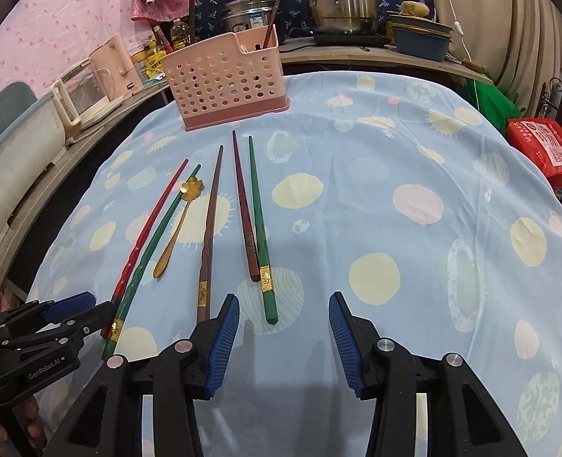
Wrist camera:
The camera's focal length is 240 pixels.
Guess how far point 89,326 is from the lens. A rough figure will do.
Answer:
12 centimeters.
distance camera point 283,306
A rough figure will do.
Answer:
15 centimeters.
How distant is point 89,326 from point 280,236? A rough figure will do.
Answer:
17 centimeters.
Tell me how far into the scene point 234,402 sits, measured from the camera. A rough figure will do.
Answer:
11 centimeters.
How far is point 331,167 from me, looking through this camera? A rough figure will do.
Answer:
23 centimeters.
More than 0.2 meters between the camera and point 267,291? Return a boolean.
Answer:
False
